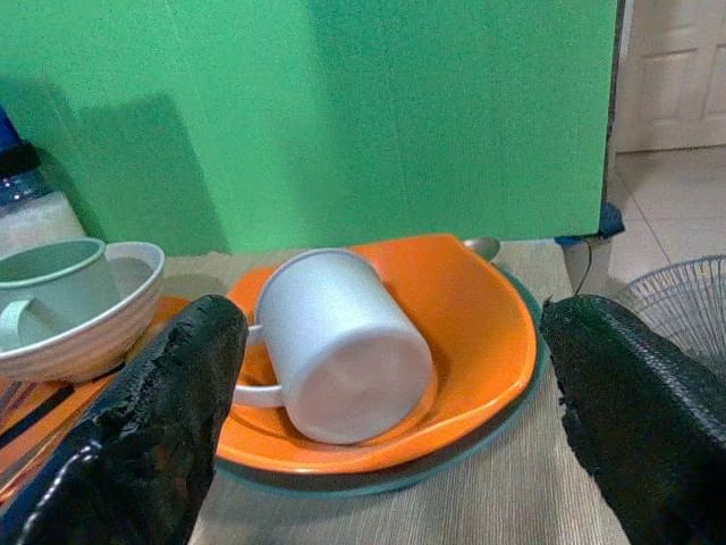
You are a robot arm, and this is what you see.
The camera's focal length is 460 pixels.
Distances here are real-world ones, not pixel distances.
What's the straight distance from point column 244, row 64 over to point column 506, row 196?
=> 258 millimeters
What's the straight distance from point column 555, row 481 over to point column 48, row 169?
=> 588 millimeters
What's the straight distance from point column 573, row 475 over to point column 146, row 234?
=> 493 millimeters
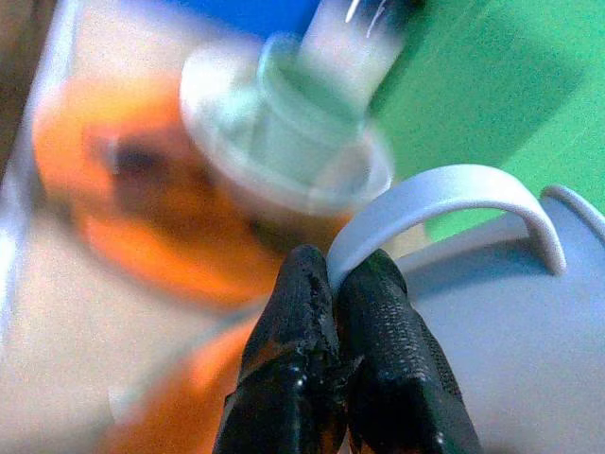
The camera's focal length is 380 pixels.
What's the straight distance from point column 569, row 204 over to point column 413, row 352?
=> 60 millimeters
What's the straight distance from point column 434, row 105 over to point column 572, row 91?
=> 130 millimeters
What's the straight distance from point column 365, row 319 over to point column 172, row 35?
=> 440 millimeters
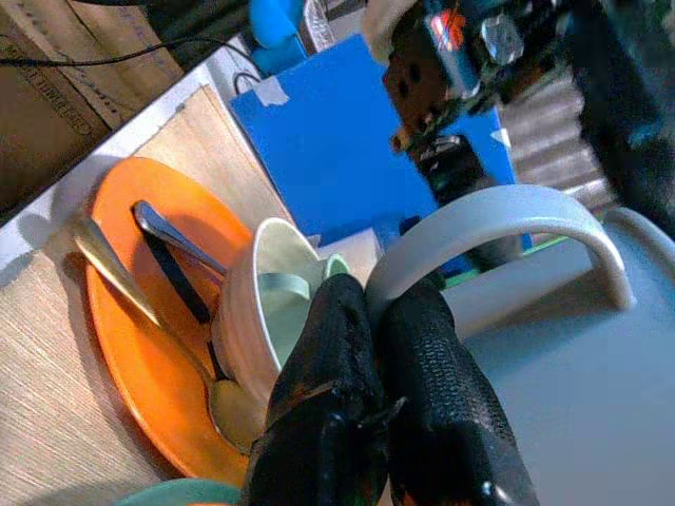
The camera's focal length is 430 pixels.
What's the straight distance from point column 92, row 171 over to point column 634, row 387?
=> 263 millimeters
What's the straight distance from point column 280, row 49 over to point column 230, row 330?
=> 500 millimeters
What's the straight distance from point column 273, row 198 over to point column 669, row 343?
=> 455 millimeters
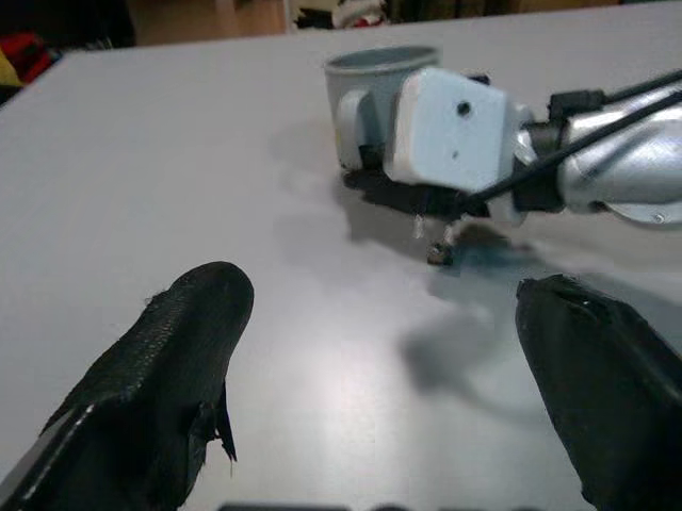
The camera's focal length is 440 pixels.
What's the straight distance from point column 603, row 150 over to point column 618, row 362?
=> 146 millimeters
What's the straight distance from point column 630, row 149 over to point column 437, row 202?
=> 80 millimeters
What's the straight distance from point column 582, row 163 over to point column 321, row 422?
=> 159 millimeters
